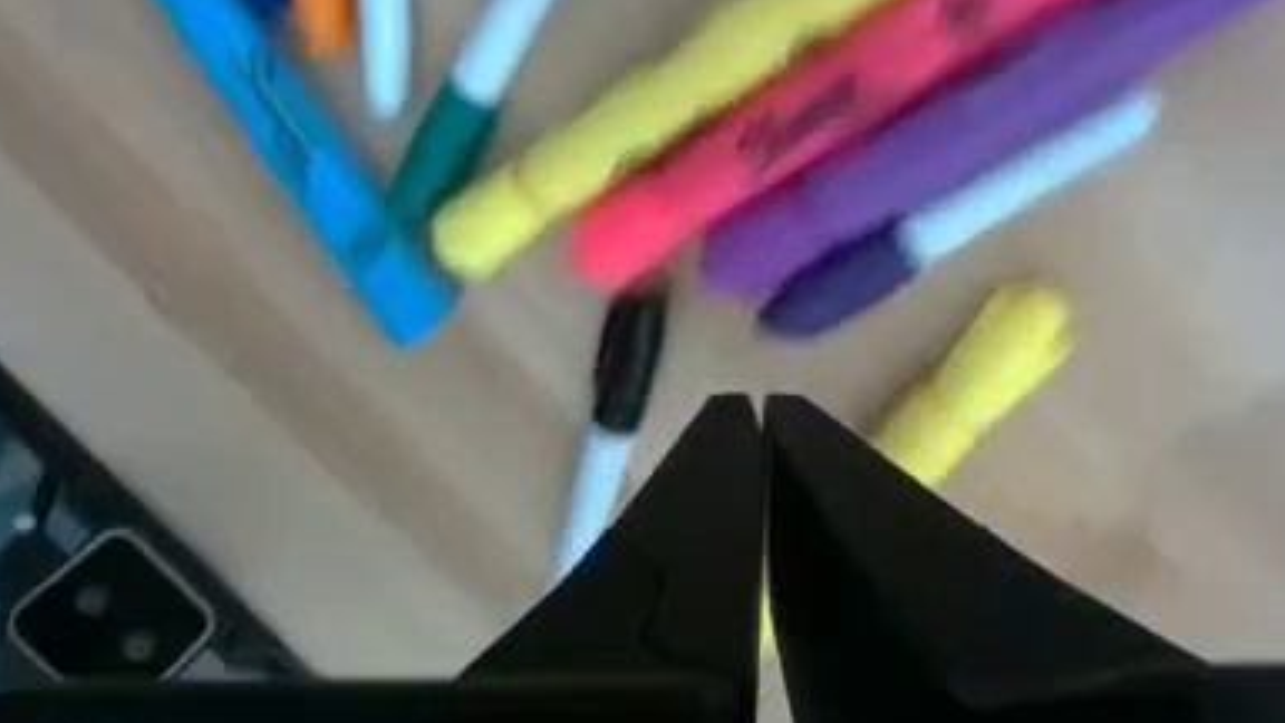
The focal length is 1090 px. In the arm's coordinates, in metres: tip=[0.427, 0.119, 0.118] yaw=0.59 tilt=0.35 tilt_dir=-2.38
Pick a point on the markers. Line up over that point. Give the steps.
Markers: pixel (888, 18)
Spot straight below the gripper: (927, 145)
Offset right in the picture ≈ -0.009 m
Offset up in the picture ≈ 0.023 m
Picture right, in the arm's axes = (cos(yaw), sin(yaw)) = (cos(0.59), sin(0.59)) = (0.831, 0.556)
Picture up, in the arm's axes = (-sin(yaw), cos(yaw)) = (-0.556, 0.831)
Move = offset right × picture right + offset up × picture up = -0.009 × (0.831, 0.556) + 0.023 × (-0.556, 0.831) = (-0.020, 0.014) m
Target = tip + move = (0.427, 0.119) + (-0.020, 0.014) = (0.407, 0.133) m
Length of the move = √((-0.020)² + 0.014²) = 0.024 m
Lined up before moving (within 0.02 m)? 0.024 ≥ 0.02, so no
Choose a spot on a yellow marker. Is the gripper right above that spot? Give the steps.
Yellow marker: pixel (975, 383)
Spot straight below the gripper: (927, 145)
Offset right in the picture ≈ 0.015 m
Offset up in the picture ≈ -0.048 m
Picture right, in the arm's axes = (cos(yaw), sin(yaw)) = (cos(0.59), sin(0.59)) = (0.831, 0.556)
Picture up, in the arm's axes = (-sin(yaw), cos(yaw)) = (-0.556, 0.831)
Move = offset right × picture right + offset up × picture up = 0.015 × (0.831, 0.556) + (-0.048) × (-0.556, 0.831) = (0.039, -0.032) m
Target = tip + move = (0.427, 0.119) + (0.039, -0.032) = (0.466, 0.087) m
Length of the move = √(0.039² + (-0.032)²) = 0.050 m
Lined up (within 0.02 m)? 0.050 ≥ 0.02, so no
